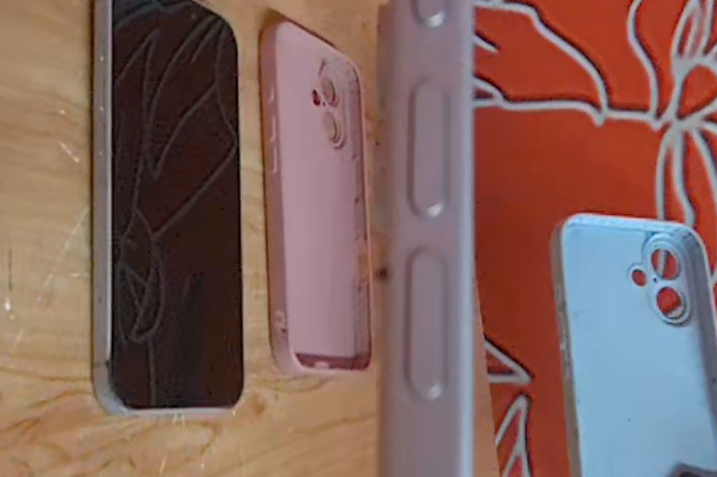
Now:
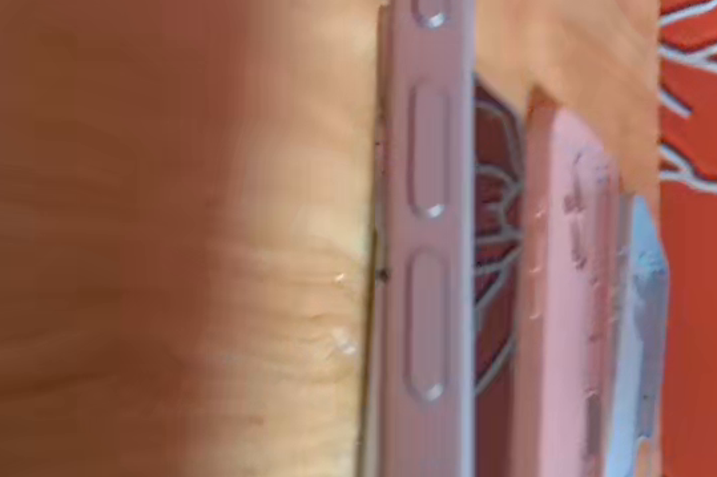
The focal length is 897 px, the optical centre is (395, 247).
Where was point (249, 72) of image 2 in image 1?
out of view
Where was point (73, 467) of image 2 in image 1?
out of view
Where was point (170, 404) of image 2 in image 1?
out of view
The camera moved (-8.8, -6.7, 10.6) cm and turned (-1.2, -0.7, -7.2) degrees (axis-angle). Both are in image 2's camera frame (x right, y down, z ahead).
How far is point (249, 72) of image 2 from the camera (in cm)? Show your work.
Match in image 1: out of view, so can't triangulate
Depth by eye ≈ 15.8 cm
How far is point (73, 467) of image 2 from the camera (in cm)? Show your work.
Match in image 1: out of view, so can't triangulate
Depth by eye ≈ 12.0 cm
